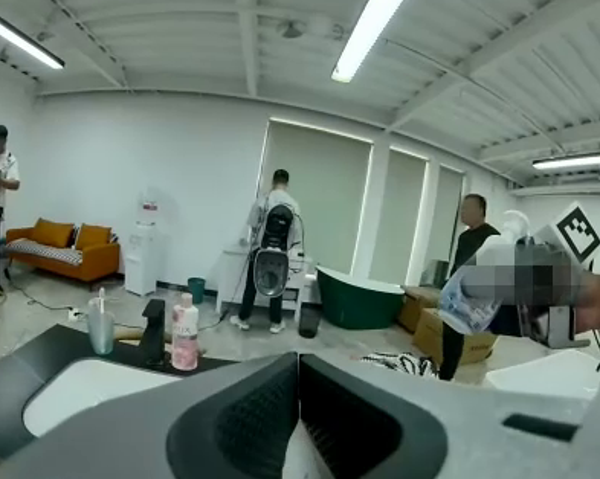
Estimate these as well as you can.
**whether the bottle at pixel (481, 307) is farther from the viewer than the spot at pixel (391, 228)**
No.

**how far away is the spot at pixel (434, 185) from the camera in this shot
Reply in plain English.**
Approximately 3.33m.

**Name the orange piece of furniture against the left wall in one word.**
sofa

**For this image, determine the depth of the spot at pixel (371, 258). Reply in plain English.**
Close to 3.24m.

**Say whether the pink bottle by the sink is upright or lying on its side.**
upright

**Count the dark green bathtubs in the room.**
one bathtub

